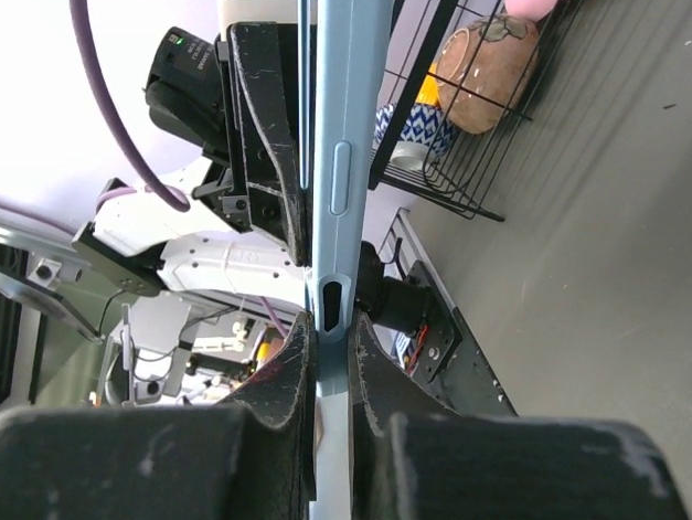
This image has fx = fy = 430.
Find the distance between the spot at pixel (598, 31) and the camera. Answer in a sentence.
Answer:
The spot at pixel (598, 31) appears at a camera distance of 0.394 meters.
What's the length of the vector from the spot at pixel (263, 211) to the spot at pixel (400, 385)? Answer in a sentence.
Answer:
distance from the spot at pixel (263, 211) to the spot at pixel (400, 385) is roughly 0.164 meters
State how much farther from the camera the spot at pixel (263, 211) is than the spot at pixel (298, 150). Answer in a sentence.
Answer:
Relative to the spot at pixel (298, 150), the spot at pixel (263, 211) is further back by 0.041 meters.
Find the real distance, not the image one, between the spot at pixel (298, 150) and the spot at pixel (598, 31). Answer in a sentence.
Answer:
The distance of the spot at pixel (298, 150) from the spot at pixel (598, 31) is about 0.364 meters.
